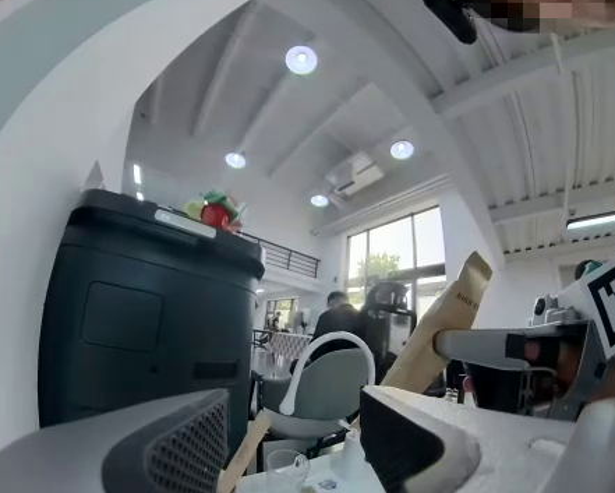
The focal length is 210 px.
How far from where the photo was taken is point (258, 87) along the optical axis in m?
4.22

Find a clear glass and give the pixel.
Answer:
(279, 472)

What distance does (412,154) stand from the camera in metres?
4.92

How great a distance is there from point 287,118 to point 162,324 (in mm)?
5571

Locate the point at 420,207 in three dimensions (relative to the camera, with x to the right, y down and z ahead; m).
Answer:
(3.169, -1.169, 5.628)

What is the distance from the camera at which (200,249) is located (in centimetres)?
45.3

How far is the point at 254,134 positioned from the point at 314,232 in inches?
148.15

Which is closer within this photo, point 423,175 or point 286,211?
point 423,175

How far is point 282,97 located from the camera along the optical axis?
4317mm

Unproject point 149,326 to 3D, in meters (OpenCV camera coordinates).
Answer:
(-0.320, 0.151, 0.343)

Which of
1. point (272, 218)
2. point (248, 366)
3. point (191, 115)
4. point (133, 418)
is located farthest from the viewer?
point (272, 218)

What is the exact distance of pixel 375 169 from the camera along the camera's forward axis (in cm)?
558.8

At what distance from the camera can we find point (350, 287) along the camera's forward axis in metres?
6.79

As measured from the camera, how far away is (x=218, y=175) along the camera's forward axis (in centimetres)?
588.0

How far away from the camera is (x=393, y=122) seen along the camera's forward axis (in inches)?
177.23

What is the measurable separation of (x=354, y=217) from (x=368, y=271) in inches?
69.30

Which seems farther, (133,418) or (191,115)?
(191,115)

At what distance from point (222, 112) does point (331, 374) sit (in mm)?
6088
